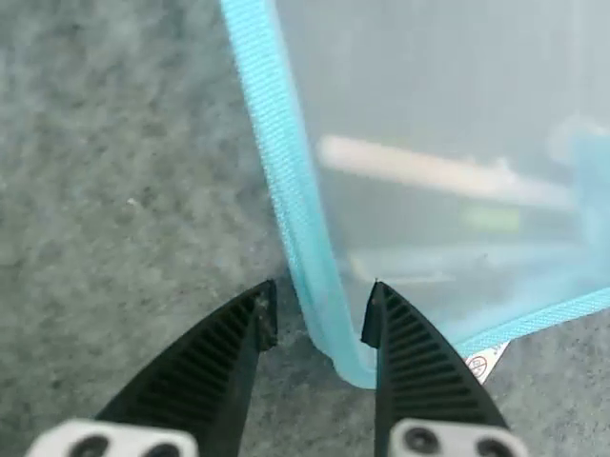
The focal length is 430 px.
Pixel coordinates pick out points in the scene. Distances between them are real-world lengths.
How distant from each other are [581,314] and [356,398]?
120 mm

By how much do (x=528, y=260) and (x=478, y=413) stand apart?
0.436 feet

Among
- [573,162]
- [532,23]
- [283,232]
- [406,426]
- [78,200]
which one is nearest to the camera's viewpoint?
[406,426]

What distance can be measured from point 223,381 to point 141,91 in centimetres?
8.4

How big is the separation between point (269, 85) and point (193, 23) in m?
0.03

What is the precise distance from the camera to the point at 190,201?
13.6cm

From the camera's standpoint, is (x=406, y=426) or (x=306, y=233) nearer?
(x=406, y=426)

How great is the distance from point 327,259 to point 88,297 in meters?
0.07

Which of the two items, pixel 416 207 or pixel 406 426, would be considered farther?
pixel 416 207

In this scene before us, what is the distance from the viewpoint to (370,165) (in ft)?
0.51

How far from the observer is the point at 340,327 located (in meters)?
0.15

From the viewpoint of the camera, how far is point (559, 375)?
0.738 feet

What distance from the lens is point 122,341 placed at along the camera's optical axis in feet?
0.46

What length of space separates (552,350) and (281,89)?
189mm

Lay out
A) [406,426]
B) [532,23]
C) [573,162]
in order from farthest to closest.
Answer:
1. [573,162]
2. [532,23]
3. [406,426]

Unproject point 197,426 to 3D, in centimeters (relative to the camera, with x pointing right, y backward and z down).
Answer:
(-2.2, -8.0, 3.7)

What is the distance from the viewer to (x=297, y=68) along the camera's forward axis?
13.8 cm

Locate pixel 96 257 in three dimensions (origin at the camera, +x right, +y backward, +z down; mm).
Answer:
(-66, -130, 9)

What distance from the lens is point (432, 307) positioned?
0.18m

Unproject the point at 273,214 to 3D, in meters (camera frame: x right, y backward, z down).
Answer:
(-0.014, -0.146, -0.005)

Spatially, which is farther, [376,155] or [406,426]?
[376,155]

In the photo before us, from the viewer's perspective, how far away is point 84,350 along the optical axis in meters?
0.14

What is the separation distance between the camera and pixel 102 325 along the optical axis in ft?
0.44
